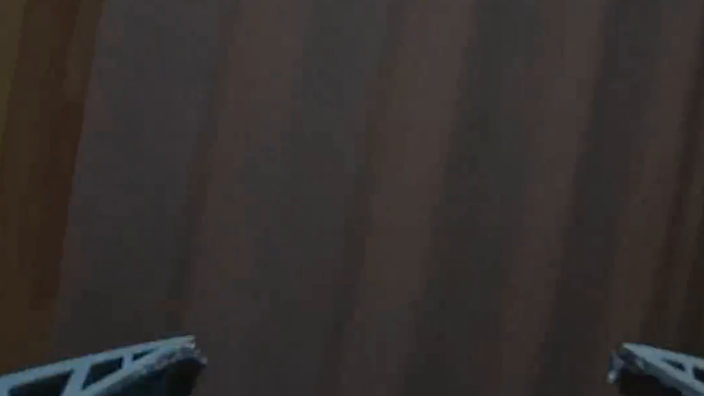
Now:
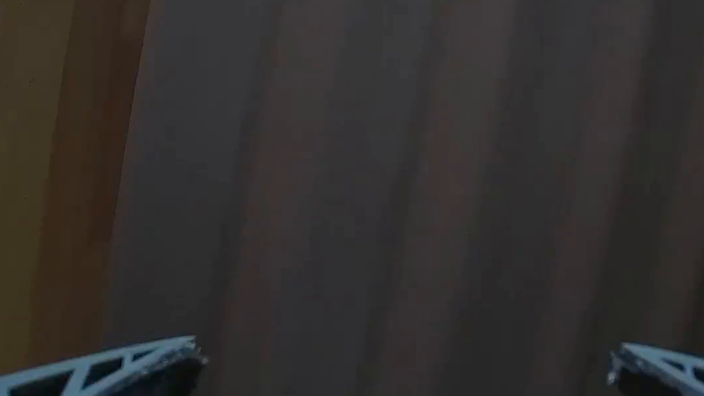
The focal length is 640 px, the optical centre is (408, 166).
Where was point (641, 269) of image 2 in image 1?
[594, 302]
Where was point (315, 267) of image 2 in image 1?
[269, 309]
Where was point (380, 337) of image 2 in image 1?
[336, 379]
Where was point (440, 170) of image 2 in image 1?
[394, 209]
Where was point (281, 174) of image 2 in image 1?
[233, 216]
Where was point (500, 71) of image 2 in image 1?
[451, 110]
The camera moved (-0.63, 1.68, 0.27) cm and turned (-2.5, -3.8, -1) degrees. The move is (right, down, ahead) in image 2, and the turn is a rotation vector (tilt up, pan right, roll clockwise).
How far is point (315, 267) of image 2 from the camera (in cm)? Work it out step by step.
Same point in image 1: (269, 309)
Lens distortion: small
Without the rotation = (269, 309) rotated by (2.5, 3.8, 1) degrees = (312, 276)
Shift in y = 276 − 267 = 9 px, too small to triangulate
Depth by eye ≈ 94.8 cm
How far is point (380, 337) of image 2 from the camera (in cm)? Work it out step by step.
Same point in image 1: (336, 379)
Lens distortion: small
Without the rotation = (336, 379) rotated by (2.5, 3.8, 1) degrees = (376, 346)
Shift in y = 346 − 337 = 9 px, too small to triangulate
Depth by eye ≈ 96.0 cm
